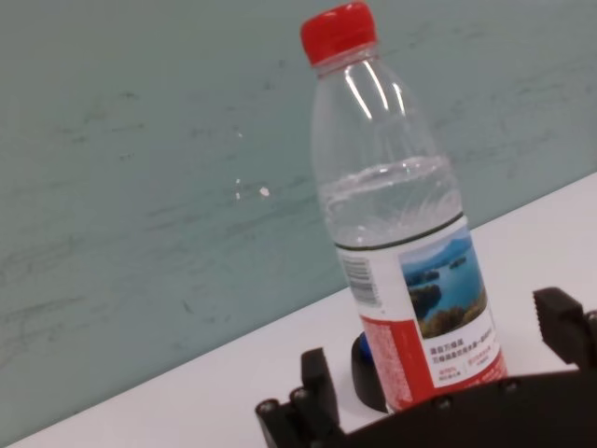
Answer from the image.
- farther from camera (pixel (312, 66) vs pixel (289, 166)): pixel (289, 166)
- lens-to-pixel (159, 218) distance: 50.1 cm
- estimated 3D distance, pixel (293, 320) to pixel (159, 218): 15.8 cm
